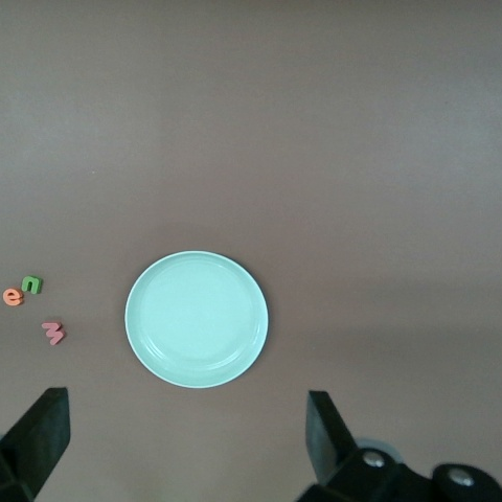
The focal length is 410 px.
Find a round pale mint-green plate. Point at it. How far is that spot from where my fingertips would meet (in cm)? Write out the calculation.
Where the fingertips would meet: at (191, 400), depth ≈ 16.4 cm
Round pale mint-green plate: at (196, 313), depth ≈ 57.9 cm
Forward = object depth − fingertip depth = 57.9 − 16.4 = 41.5 cm
Right of the fingertips ≈ -2.1 cm
Down from the fingertips ≈ 2.7 cm
Straight-line distance = √(forward² + right² + down²) = √(41.5² + (-2.1)² + 2.7²) = 41.6 cm
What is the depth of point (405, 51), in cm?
51.5
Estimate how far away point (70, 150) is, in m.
0.56
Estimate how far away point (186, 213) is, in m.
0.56
